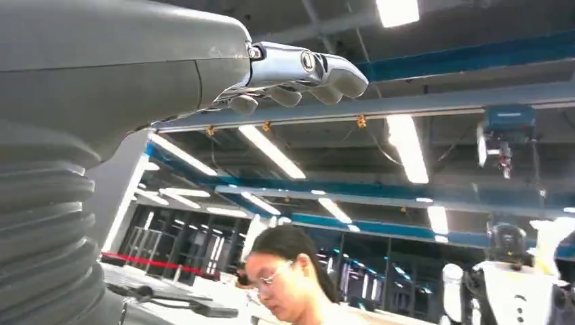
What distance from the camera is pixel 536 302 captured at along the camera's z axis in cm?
119.5
